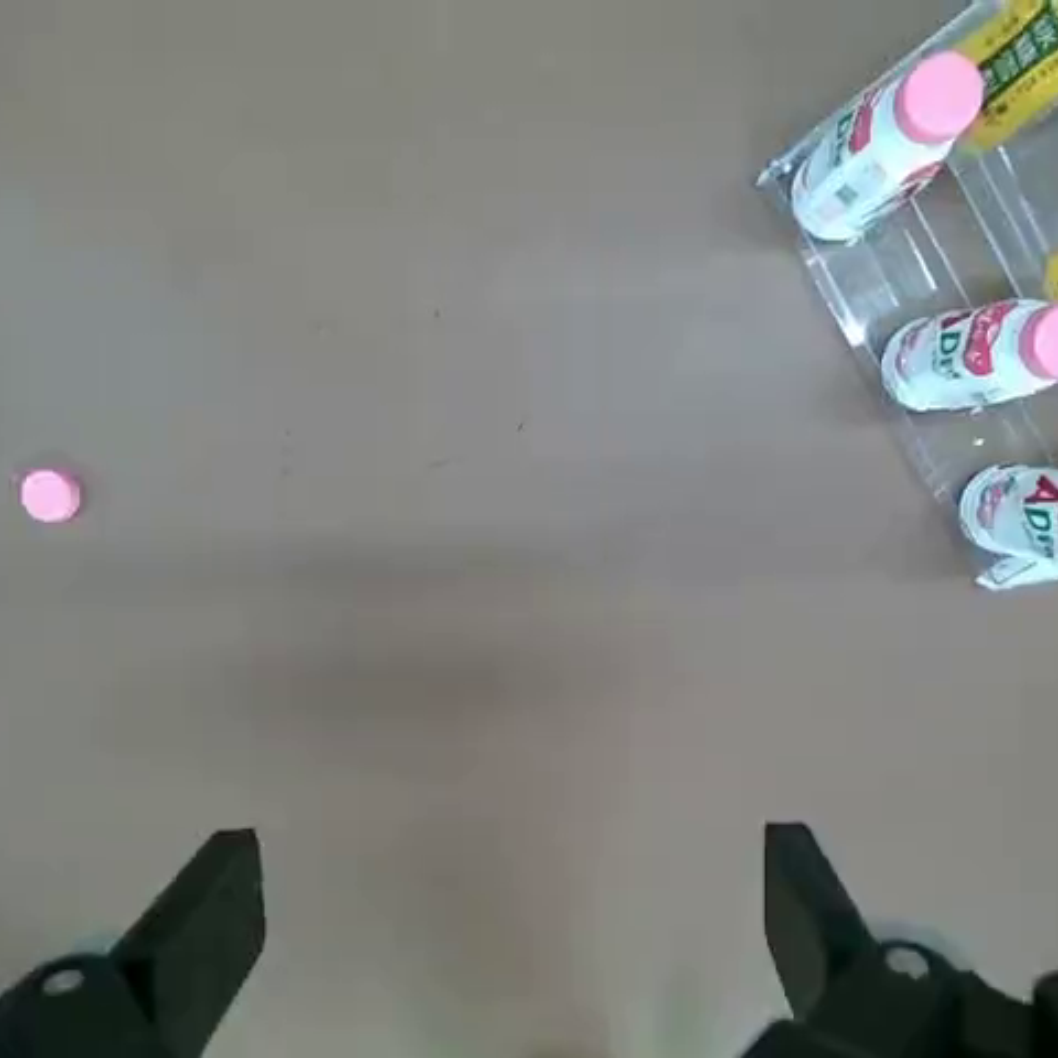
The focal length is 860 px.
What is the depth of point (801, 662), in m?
0.660
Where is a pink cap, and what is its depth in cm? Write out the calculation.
Position in the image: (944, 89)
Endpoints: (911, 71), (968, 127)
Span in the image = √((968 − 911)² + (127 − 71)²) = 80 px
Real span ≈ 3.9 cm
Distance from the camera = focal length × real span ÷ span in the image = 860 × 3.9 ÷ 80 = 41.9 cm
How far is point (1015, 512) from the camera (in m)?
0.557
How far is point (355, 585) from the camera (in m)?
0.660
